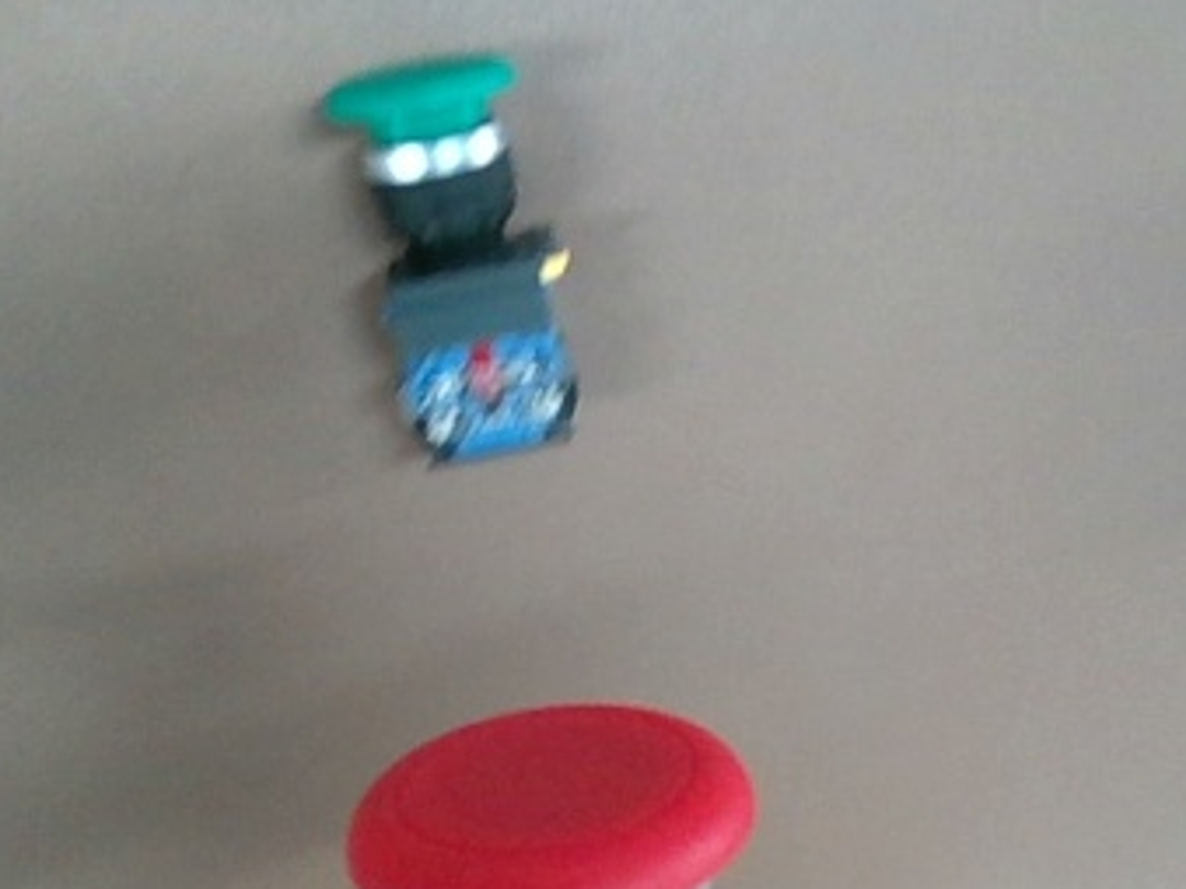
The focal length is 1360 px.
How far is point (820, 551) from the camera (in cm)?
34.9
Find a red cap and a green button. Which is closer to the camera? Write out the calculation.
Red cap: at (544, 834), depth ≈ 12.6 cm
Green button: at (446, 96), depth ≈ 26.3 cm
Comparison: 12.6 < 26.3
Closer: red cap
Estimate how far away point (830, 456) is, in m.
0.338
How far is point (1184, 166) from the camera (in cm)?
32.2
